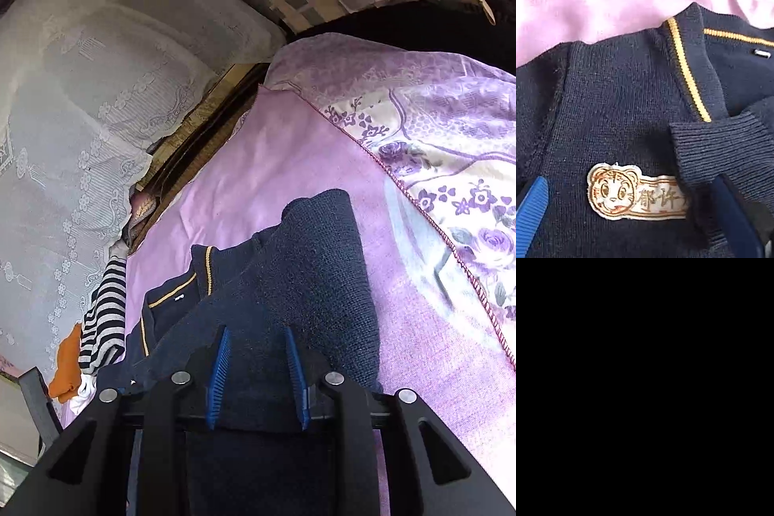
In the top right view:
Input: What is the maximum extent of the tiger name badge seen at x=631, y=194?
Output: roughly 1.7 in
Input: Let me know the depth of the navy knit cardigan seen at x=613, y=95.
Output: roughly 5.6 in
